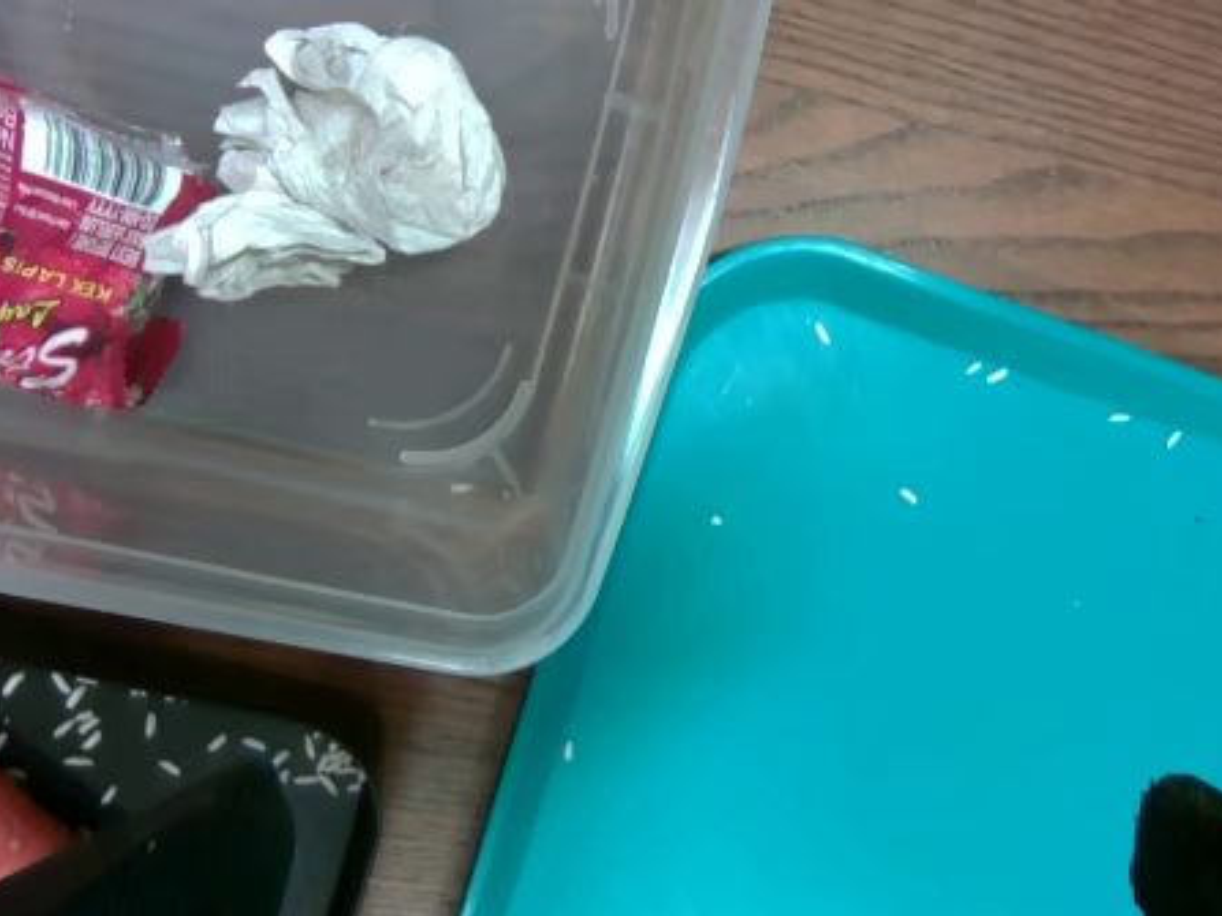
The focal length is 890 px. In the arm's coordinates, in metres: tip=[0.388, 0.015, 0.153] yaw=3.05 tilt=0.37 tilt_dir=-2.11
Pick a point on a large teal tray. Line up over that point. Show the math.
Large teal tray: pixel (982, 602)
Spot straight below the gripper: (617, 546)
Offset right in the image ≈ 0.111 m
Offset up in the image ≈ -0.019 m
Image right, in the arm's axes = (cos(yaw), sin(yaw)) = (cos(3.05), sin(3.05)) = (-0.996, 0.091)
Image up, in the arm's axes = (-sin(yaw), cos(yaw)) = (-0.091, -0.996)
Move = offset right × image right + offset up × image up = 0.111 × (-0.996, 0.091) + (-0.019) × (-0.091, -0.996) = (-0.109, 0.029) m
Goal = tip + move = (0.388, 0.015) + (-0.109, 0.029) = (0.279, 0.044) m
Length of the move = √((-0.109)² + 0.029²) = 0.113 m
Lined up to begin with (within 0.02 m)? 0.113 ≥ 0.02, so no
